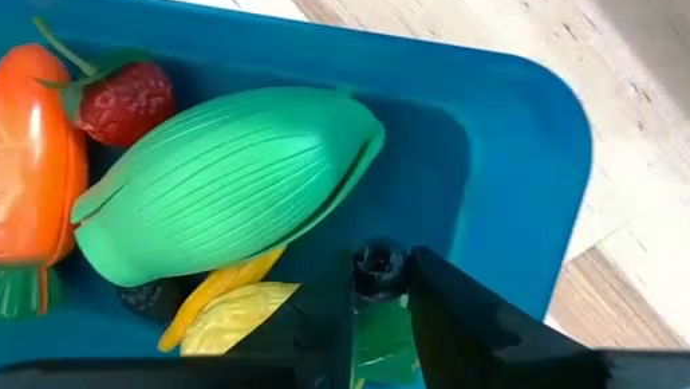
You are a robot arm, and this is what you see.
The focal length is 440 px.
Q1. I'd like the distance from the camera to the spot at (291, 246). No need to be exact.
A1. 16 centimeters.

Q2. how far away is the spot at (393, 199) from the spot at (456, 260)
No need to be exact.
A2. 3 centimeters.

Q3. What's the distance to the spot at (379, 314) from the camera position? No need to be exact.
A3. 13 centimeters.

Q4. What's the straight distance from the spot at (47, 90) over to the spot at (291, 246)? No need to be exact.
A4. 9 centimeters.

Q5. How far does the spot at (393, 199) lie from the point of view of this shot? No need to be exact.
A5. 15 centimeters.

Q6. Depth to the spot at (89, 134), please. No need to be exact.
A6. 15 centimeters.

